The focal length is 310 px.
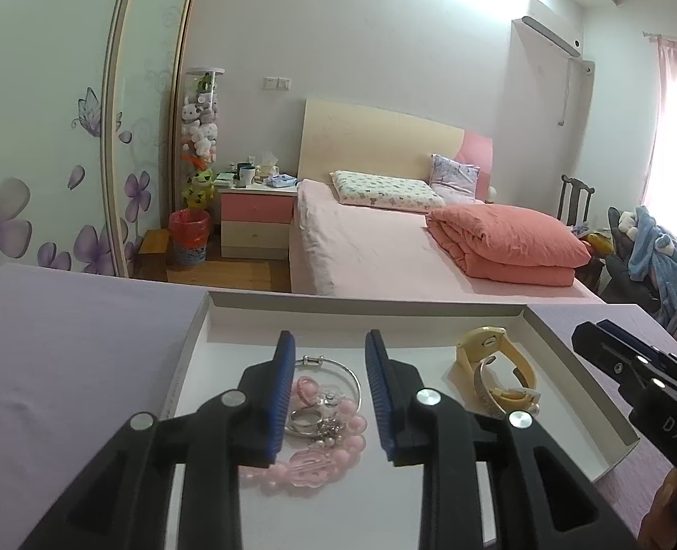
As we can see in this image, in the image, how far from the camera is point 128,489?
0.04 metres

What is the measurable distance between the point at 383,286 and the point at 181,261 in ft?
4.16

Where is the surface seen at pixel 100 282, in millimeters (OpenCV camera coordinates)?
(-260, 10, 265)

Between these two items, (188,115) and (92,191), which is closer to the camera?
(92,191)

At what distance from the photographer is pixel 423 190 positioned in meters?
1.86

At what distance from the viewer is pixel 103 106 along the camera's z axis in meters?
0.85

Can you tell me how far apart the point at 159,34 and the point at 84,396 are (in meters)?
1.88

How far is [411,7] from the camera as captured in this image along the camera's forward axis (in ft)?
5.04

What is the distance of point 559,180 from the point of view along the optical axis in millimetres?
2389

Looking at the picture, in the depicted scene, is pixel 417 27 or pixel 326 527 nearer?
pixel 326 527

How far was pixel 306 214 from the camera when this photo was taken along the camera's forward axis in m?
1.52

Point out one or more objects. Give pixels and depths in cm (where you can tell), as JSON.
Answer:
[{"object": "shallow white tray", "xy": [441, 507], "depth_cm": 4.5}, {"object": "silver ring", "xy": [303, 421]}, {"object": "thin silver bangle", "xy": [332, 367]}, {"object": "pink bead bracelet", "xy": [327, 460]}, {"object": "bed", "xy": [382, 259], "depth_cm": 115.9}]

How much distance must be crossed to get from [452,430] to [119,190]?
155.9cm

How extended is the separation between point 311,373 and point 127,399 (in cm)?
13.7

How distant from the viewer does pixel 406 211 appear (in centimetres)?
174.1

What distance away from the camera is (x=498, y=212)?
1.22 m

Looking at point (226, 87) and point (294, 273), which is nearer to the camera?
point (294, 273)

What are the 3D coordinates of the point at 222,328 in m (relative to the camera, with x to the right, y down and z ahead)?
(-0.095, 0.044, 0.239)
